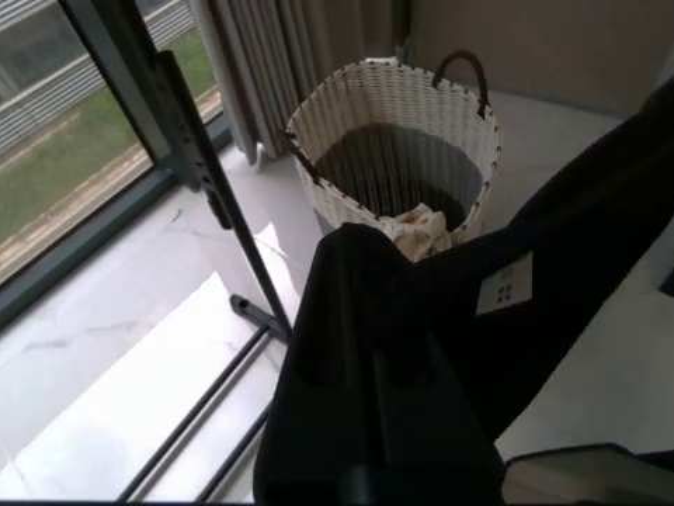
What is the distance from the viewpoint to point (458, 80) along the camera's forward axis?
5.280ft

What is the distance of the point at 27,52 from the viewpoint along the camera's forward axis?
1.061 m

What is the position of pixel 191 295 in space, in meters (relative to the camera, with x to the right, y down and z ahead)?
(-0.390, 0.115, 1.201)

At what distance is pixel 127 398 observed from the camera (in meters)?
1.038

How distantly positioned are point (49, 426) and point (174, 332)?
1.130ft

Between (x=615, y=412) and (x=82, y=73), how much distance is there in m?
1.478

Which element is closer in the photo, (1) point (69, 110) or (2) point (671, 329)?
(2) point (671, 329)

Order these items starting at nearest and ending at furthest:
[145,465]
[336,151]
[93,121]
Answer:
[145,465], [336,151], [93,121]

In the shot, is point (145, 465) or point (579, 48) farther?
point (579, 48)

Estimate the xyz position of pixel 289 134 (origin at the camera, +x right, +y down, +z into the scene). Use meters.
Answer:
(-0.091, -0.222, 0.859)

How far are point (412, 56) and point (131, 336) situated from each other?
1333mm

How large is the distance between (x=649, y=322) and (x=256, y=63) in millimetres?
1162

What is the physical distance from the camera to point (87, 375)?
3.554 feet

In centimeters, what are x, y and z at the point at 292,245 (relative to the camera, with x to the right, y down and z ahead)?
(-12.7, -2.1, 127.5)

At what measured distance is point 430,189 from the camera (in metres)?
1.138

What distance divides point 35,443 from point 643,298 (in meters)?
1.412

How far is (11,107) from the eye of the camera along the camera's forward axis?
1.078 m

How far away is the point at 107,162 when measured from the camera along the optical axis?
1.329 metres

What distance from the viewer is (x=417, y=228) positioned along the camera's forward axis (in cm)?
63.4

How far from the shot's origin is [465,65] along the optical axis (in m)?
1.565

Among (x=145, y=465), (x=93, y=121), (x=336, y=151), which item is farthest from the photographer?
(x=93, y=121)

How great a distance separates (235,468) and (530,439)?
1.931 ft

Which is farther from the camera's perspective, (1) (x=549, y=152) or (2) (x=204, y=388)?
(1) (x=549, y=152)
